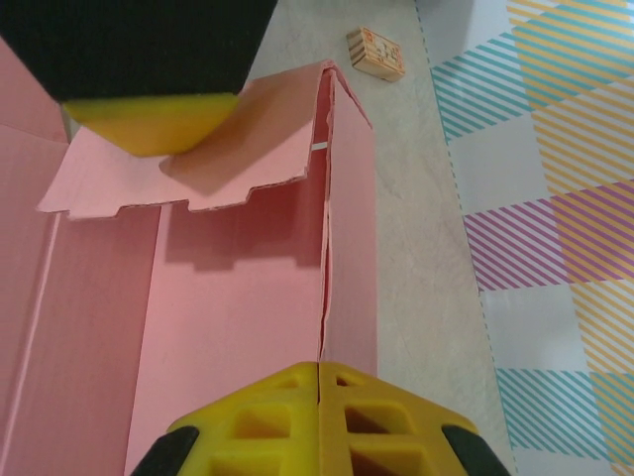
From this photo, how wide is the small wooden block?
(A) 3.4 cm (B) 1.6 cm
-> A
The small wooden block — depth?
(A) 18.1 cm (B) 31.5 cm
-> B
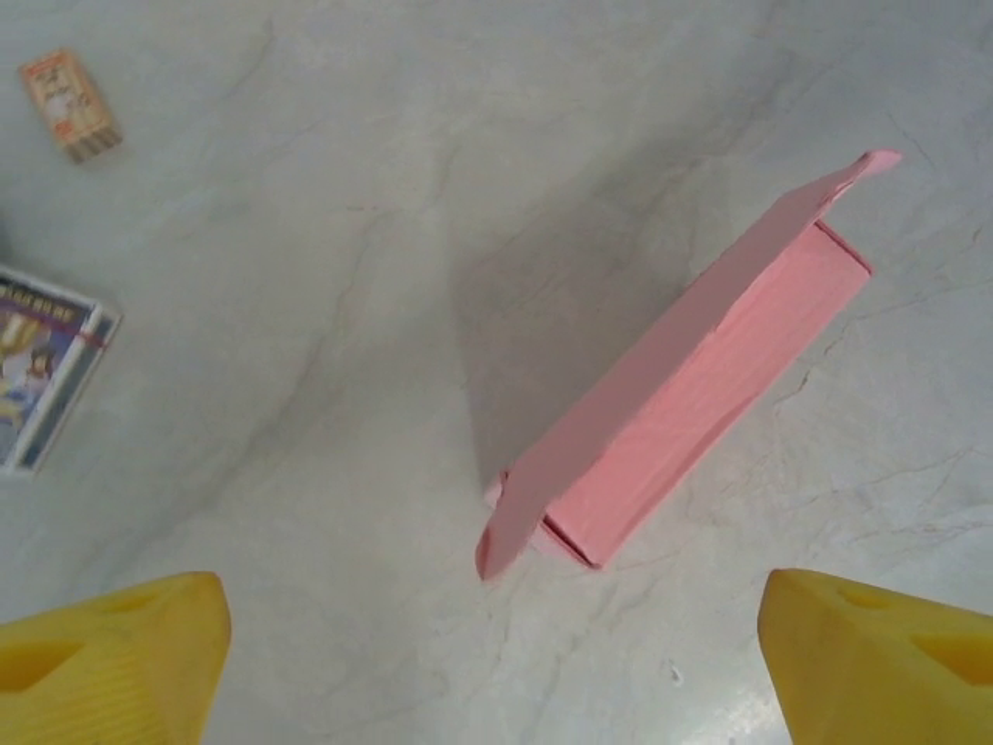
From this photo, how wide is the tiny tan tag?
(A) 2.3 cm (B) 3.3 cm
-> B
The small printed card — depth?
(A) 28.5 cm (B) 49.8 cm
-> A
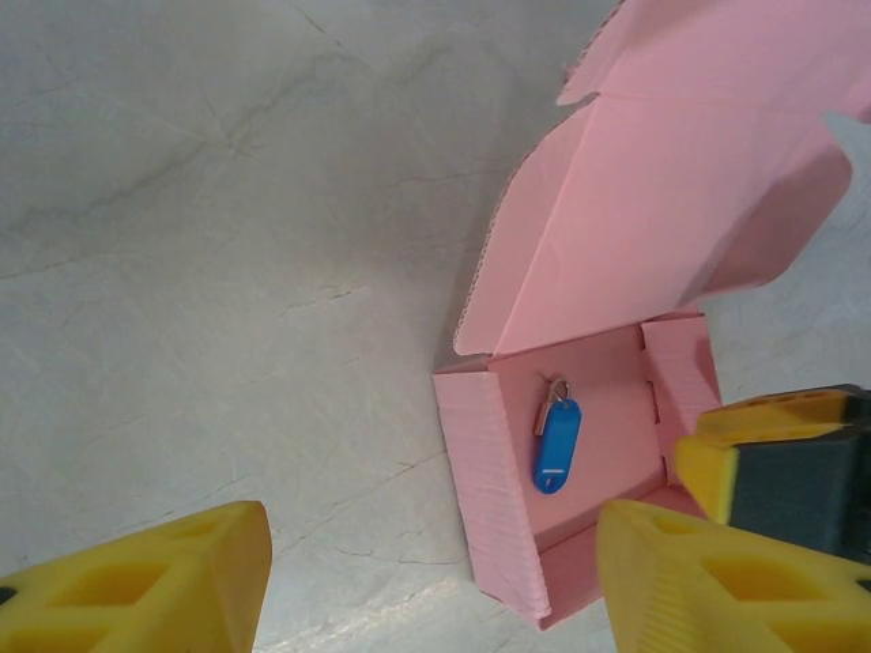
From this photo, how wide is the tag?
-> 2.1 cm
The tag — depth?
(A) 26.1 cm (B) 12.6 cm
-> A
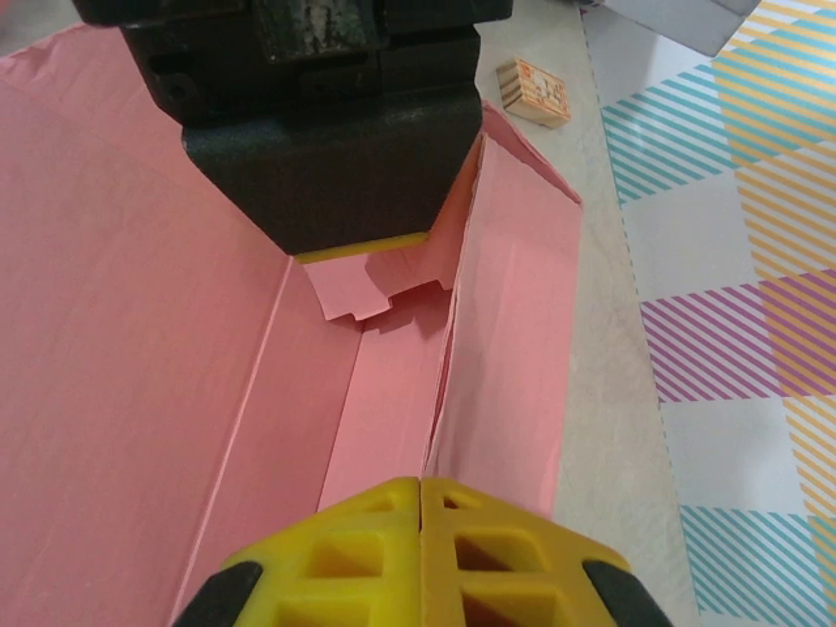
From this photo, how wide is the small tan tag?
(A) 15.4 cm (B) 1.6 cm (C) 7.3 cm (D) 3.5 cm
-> D
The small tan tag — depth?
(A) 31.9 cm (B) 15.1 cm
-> A
